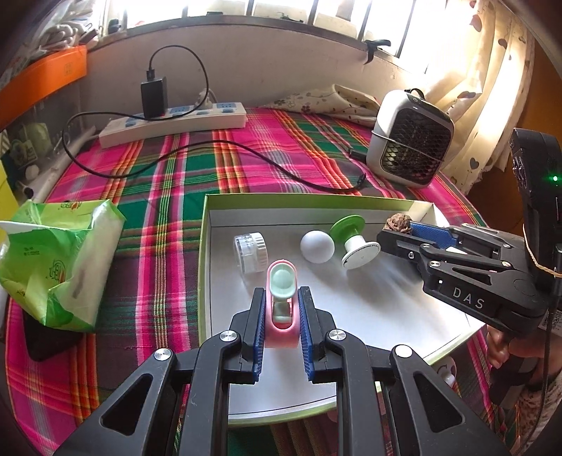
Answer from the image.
**Check whether the width of the white ball is under 6 centimetres.**
Yes.

**Can you estimate how far the green-and-white spool at (354,239) is from the white power strip at (175,123)?**
30.2 centimetres.

